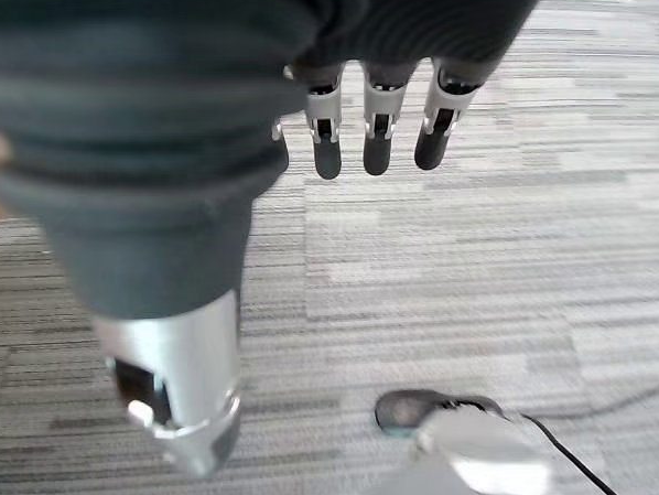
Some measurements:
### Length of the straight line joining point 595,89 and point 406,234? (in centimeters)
50.2 cm

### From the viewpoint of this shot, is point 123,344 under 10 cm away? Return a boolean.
true

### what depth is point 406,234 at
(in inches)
22.6 in

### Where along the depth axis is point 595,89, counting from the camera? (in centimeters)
71.5 cm

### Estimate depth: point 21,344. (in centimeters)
45.9 cm

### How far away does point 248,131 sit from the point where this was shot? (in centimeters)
6.2 cm

